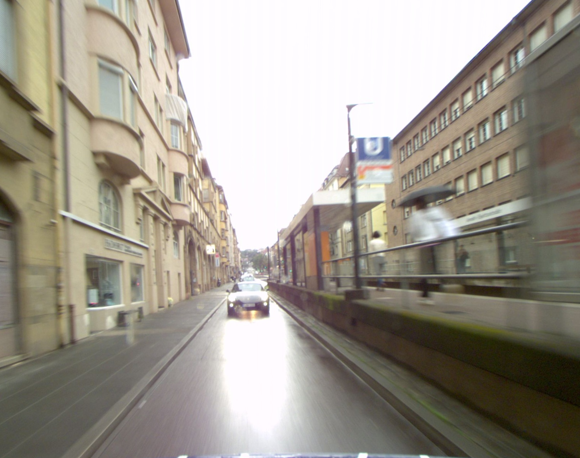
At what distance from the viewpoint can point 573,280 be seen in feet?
8.50

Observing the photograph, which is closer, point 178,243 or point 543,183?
point 543,183

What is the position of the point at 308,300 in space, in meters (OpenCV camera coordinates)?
(0.52, 2.38, 11.45)

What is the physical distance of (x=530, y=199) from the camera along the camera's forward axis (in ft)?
9.65

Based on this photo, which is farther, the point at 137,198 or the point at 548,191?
the point at 137,198

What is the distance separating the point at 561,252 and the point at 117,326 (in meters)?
11.0

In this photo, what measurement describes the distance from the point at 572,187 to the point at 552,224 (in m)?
0.27

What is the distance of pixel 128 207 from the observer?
12.4m

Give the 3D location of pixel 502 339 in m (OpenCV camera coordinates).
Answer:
(2.12, 1.15, 3.77)

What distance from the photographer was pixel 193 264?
28195 millimetres

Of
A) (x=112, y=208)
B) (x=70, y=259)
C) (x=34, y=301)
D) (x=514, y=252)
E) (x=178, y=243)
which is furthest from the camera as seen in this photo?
(x=178, y=243)

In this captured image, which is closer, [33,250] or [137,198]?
[33,250]

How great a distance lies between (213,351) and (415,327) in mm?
4629

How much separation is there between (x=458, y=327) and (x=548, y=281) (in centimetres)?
202

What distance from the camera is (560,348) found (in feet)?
10.7

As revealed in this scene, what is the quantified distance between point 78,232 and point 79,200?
0.84 meters

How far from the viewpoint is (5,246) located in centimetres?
593

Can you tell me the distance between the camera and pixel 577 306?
8.38 feet

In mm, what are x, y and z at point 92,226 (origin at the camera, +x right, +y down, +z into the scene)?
(-5570, -82, 9219)

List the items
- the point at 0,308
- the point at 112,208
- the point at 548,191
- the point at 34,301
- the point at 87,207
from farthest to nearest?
the point at 112,208 → the point at 87,207 → the point at 34,301 → the point at 0,308 → the point at 548,191

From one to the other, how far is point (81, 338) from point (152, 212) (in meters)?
8.34

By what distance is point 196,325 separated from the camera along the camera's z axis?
1107 cm

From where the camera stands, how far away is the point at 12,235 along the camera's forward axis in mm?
6037
